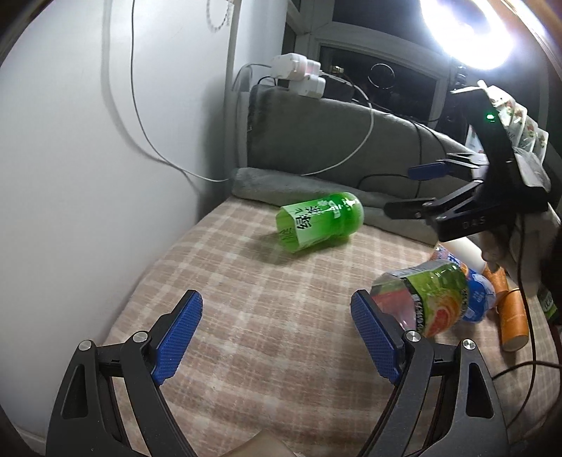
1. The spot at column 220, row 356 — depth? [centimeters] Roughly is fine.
17 centimeters.
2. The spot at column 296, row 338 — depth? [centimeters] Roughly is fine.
19 centimeters.
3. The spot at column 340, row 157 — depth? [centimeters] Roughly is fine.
36 centimeters.
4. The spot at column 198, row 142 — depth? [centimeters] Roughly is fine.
33 centimeters.
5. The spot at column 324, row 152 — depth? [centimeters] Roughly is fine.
36 centimeters.
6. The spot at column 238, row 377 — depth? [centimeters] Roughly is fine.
15 centimeters.
